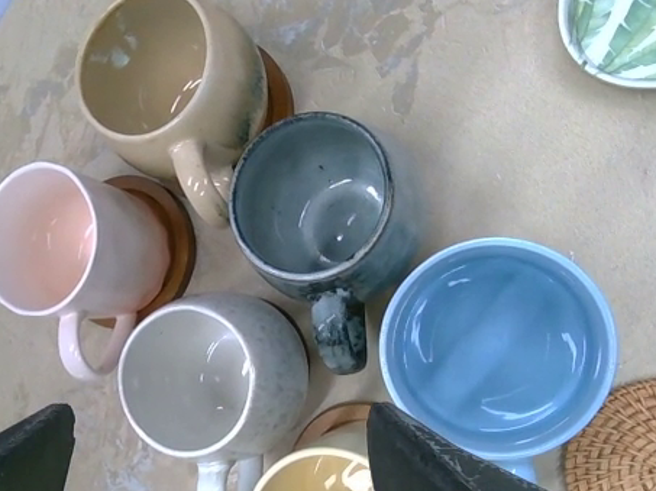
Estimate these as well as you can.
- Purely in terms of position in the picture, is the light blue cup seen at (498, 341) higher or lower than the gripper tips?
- higher
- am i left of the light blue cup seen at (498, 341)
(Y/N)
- Y
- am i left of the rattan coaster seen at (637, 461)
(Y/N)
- Y
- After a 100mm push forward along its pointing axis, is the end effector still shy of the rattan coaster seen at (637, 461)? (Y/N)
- N
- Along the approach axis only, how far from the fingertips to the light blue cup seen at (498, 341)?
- 11.0cm
